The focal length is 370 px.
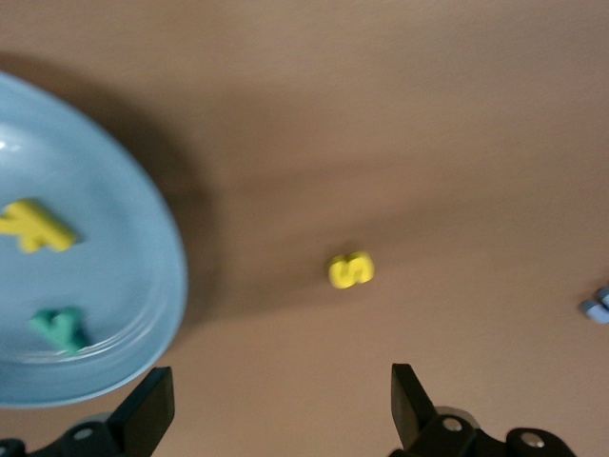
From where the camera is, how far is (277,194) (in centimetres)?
20.6

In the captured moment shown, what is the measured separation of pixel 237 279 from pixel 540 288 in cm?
20.5

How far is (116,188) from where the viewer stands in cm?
18.9

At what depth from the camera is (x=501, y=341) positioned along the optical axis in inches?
10.68

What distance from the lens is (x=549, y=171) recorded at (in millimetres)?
215

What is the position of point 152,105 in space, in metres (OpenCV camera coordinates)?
(-0.076, -0.063, 0.181)

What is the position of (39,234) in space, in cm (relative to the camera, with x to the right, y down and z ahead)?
(-14.1, 0.1, 19.3)

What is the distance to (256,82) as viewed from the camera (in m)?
0.180

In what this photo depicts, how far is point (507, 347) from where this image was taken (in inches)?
10.82

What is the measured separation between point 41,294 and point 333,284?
0.572 feet

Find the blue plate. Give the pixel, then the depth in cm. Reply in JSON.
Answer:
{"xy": [114, 266], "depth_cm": 21.0}

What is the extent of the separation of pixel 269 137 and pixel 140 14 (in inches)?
3.10

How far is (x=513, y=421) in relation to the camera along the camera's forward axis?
1.031ft

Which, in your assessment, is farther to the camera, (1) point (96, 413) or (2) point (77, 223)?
(1) point (96, 413)

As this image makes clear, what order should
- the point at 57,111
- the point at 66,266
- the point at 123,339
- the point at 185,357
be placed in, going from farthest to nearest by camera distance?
the point at 185,357 > the point at 123,339 > the point at 66,266 > the point at 57,111

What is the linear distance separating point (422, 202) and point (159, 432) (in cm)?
17.3

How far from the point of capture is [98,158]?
0.179 metres

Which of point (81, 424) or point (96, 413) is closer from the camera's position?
point (81, 424)
